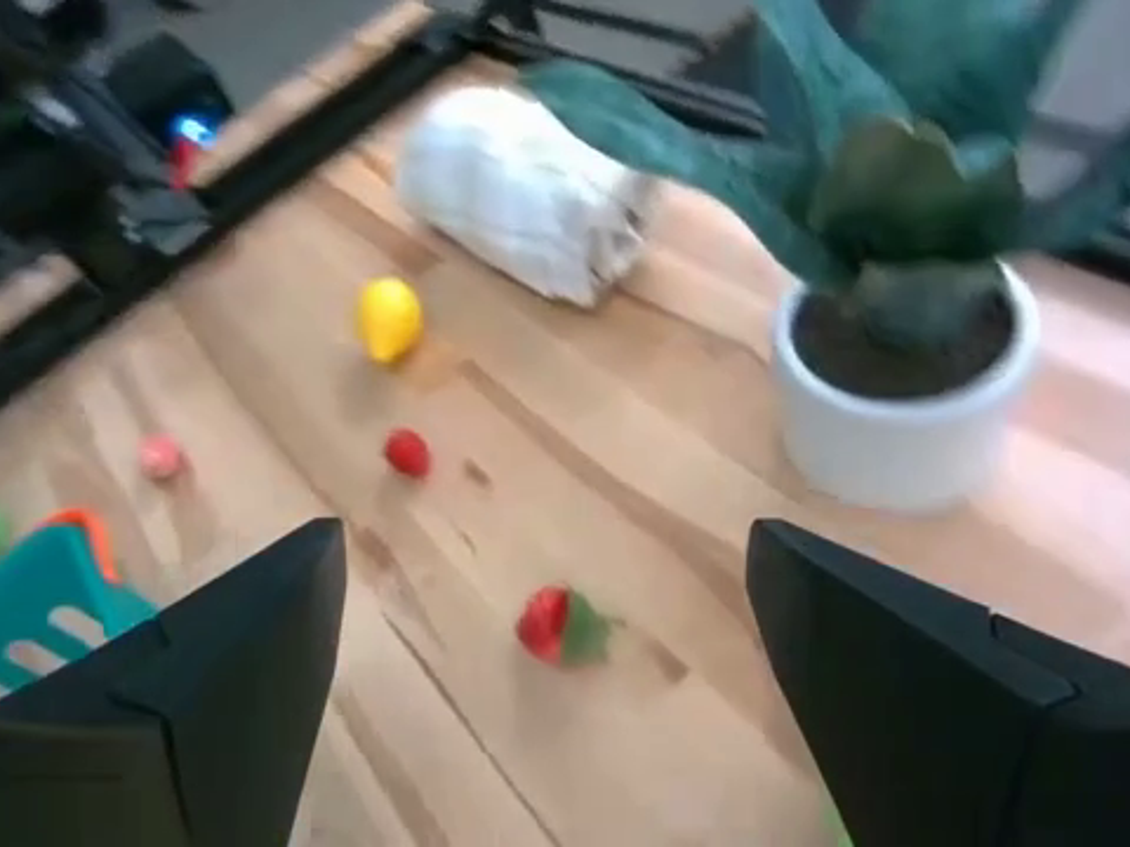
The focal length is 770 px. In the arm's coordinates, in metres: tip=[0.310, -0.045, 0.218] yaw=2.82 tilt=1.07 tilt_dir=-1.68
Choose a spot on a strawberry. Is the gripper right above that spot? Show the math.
Strawberry: at (554, 624)
Spot straight below the gripper: (749, 841)
Error right in the image: about -0.062 m
Error up in the image: about 0.082 m
Image right, in the arm's axes = (cos(yaw), sin(yaw)) = (cos(2.82), sin(2.82)) = (-0.949, 0.316)
Image up, in the arm's axes = (-sin(yaw), cos(yaw)) = (-0.316, -0.949)
Move = error right * image right + error up * image up = -0.062 * (-0.949, 0.316) + 0.082 * (-0.316, -0.949) = (0.033, -0.097) m
New position = tip + move = (0.310, -0.045) + (0.033, -0.097) = (0.343, -0.142) m
Distance to move = sqrt(0.033^2 + (-0.097)^2) = 0.102 m
Lined up (within 0.02 m)? 0.102 >= 0.02, so no
